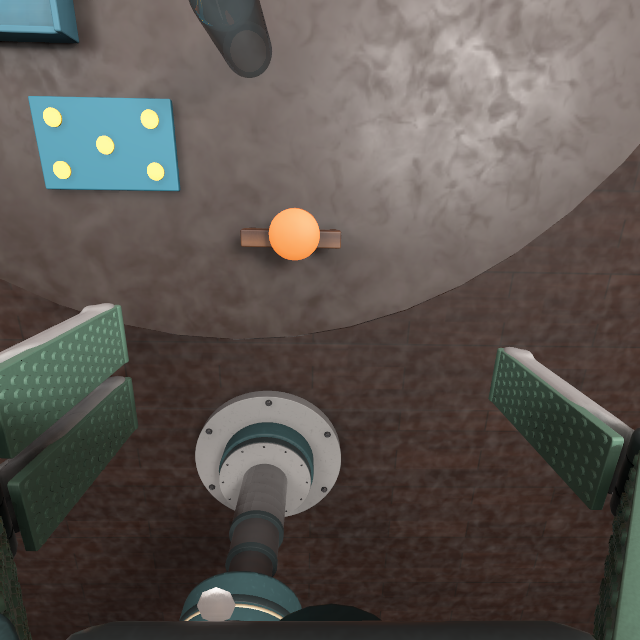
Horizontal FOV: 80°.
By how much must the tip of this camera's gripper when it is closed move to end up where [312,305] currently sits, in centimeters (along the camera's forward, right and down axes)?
(34.8, -0.7, -4.3)

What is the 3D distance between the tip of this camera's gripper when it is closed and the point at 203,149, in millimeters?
389

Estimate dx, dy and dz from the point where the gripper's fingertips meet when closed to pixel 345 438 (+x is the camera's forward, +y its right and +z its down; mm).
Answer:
(1326, 103, 442)

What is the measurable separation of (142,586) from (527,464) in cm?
176.4

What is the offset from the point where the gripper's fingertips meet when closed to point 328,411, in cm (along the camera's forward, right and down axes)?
(128.6, 3.5, 32.6)

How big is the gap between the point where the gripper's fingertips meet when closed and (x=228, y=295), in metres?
0.366

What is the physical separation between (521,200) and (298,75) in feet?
1.021

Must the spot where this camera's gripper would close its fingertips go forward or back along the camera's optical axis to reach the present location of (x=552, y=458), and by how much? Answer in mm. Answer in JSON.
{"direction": "back", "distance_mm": 41}

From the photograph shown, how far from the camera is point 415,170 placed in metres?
0.470

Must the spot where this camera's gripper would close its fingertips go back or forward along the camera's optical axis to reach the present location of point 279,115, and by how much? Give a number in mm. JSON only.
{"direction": "forward", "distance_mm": 274}

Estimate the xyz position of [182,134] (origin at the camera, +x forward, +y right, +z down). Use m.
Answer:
(0.453, -0.163, -0.220)

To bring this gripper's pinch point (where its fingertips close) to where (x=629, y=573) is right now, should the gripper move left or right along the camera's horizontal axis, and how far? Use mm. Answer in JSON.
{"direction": "right", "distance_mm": 59}

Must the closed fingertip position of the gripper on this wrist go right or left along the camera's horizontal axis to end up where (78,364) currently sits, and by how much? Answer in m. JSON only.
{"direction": "left", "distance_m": 0.082}

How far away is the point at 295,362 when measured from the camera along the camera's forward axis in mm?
1394

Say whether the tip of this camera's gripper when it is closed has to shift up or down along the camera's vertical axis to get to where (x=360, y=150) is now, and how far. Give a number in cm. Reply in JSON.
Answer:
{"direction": "up", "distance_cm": 22.8}

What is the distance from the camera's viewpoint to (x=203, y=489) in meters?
1.563

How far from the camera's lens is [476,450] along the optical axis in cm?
153.0

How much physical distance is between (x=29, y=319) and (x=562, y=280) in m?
1.847

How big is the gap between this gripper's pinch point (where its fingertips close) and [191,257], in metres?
0.378

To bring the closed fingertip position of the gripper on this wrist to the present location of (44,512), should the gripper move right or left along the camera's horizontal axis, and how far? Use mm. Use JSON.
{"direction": "left", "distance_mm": 84}
